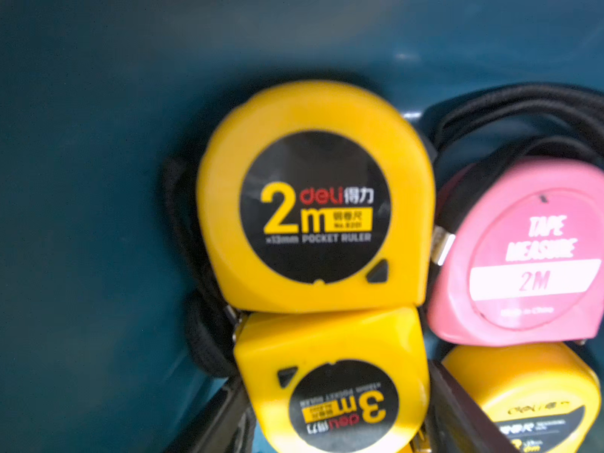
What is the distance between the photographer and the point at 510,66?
0.205 ft

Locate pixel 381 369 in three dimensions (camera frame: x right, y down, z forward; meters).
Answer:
(0.024, 0.039, 0.072)

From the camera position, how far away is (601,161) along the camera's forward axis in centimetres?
6.9

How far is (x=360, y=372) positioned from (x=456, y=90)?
0.080 m

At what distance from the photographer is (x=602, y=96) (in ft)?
0.209

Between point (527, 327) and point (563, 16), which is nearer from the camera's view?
point (563, 16)

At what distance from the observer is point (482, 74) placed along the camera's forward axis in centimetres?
6.4

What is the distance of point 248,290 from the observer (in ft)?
0.231

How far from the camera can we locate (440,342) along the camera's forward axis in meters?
0.098

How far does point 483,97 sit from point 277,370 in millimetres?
94

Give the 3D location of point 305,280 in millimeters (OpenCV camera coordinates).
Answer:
(1, 14, 69)

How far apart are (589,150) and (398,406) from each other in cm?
9.4

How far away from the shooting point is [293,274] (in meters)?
0.068

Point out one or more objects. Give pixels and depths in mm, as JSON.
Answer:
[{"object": "pink tape measure", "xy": [530, 250], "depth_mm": 72}, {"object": "black strap", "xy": [585, 117], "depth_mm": 66}]

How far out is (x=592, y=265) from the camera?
0.072m

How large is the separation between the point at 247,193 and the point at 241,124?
0.015 meters

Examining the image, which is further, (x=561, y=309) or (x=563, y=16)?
(x=561, y=309)
